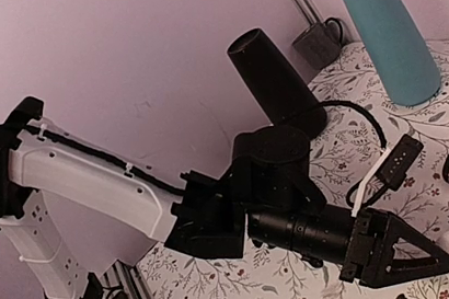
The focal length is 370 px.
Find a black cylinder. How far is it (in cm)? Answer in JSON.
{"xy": [280, 91], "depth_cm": 62.3}
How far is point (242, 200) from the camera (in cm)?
34.2
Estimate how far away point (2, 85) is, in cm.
61.6
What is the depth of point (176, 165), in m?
0.807
